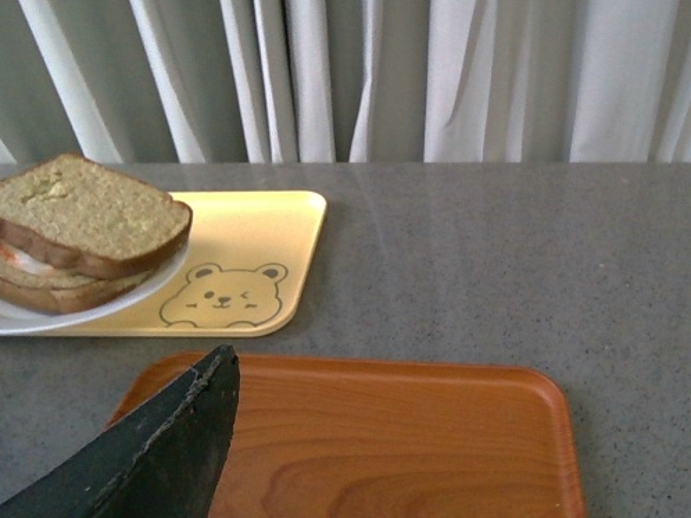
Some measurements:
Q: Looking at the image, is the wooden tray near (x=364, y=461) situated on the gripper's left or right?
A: I'm going with left.
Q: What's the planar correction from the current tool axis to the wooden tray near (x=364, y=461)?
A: Shift 0.045 m to the left and 0.228 m down.
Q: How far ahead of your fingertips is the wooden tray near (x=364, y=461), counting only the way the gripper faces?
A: Approximately 0.156 m.
